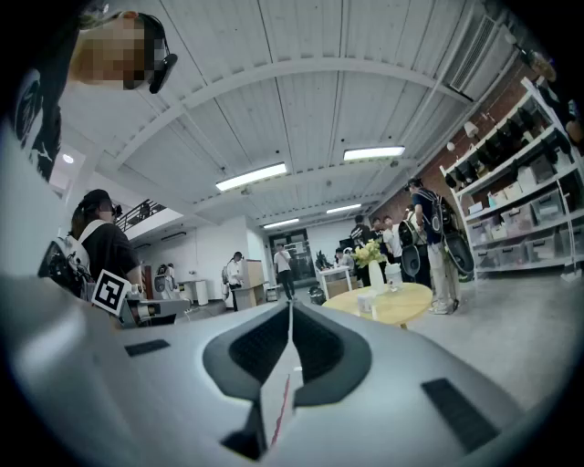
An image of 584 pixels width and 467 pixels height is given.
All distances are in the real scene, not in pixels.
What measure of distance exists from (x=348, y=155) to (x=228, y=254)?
13.708 ft

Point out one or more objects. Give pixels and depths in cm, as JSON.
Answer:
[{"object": "tiny white box", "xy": [368, 304], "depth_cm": 54.4}]

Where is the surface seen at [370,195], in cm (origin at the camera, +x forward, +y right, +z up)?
(487.2, 301.2, 151.4)

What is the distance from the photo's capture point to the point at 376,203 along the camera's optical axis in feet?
17.287

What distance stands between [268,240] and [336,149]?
14.423 feet

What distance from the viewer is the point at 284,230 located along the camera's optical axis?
5.645 metres

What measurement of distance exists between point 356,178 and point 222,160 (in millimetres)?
3410

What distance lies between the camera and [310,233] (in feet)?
18.284

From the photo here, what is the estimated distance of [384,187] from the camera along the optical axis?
171.60 inches

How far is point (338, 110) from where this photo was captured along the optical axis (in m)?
1.588

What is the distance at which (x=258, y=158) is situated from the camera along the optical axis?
231.0 centimetres

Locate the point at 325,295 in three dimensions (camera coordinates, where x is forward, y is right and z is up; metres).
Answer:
(2.834, 0.704, -1.348)

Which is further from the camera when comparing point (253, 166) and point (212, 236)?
point (212, 236)

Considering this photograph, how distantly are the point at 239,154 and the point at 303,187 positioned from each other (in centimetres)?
195.6

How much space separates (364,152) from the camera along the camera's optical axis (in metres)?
2.024

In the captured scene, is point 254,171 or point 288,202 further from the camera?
point 288,202

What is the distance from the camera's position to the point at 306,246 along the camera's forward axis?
547.7 centimetres
